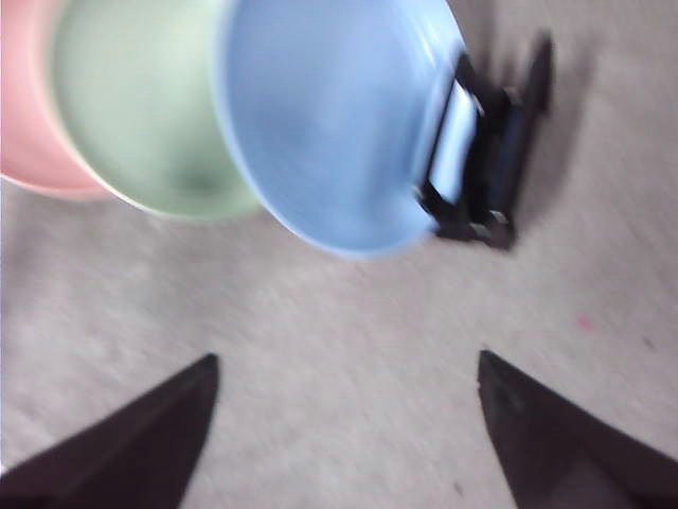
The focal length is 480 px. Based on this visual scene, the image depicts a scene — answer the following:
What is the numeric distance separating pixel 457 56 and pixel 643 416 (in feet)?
0.808

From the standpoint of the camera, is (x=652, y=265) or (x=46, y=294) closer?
(x=652, y=265)

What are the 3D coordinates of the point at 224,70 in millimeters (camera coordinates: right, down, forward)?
(-61, -90, 236)

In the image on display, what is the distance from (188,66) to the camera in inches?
13.97

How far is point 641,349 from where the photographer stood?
0.294 m

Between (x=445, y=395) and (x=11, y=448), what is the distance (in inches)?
16.21

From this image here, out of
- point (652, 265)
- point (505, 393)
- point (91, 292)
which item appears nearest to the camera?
point (505, 393)

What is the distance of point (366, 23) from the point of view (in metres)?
0.307

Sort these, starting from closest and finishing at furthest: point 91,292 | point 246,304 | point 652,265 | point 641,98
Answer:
point 652,265, point 641,98, point 246,304, point 91,292

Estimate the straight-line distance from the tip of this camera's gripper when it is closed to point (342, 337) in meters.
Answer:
0.239

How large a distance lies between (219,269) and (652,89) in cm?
35.1

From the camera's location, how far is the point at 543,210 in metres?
0.333

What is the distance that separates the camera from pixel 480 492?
306 millimetres

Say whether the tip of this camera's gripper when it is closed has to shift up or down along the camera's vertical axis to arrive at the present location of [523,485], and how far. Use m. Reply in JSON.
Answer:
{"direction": "down", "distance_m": 0.017}

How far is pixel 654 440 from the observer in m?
0.281

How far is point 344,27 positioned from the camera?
0.973ft

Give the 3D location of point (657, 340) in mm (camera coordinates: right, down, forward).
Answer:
(189, 54, 292)

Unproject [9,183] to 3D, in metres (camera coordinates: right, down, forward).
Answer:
(-0.383, -0.078, 0.541)

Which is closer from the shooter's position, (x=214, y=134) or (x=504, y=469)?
(x=504, y=469)

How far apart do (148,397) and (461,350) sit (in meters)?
0.264

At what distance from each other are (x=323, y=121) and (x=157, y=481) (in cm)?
24.2

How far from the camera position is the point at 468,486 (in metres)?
0.309

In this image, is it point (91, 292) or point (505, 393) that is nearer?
point (505, 393)

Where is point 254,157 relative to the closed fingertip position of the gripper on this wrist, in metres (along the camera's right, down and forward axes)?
(-0.051, -0.081, 0.132)

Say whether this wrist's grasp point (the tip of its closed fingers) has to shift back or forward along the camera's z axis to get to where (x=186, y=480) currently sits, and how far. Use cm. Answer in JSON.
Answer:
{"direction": "back", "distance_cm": 1.9}

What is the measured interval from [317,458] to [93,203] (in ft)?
1.111

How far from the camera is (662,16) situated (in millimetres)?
335
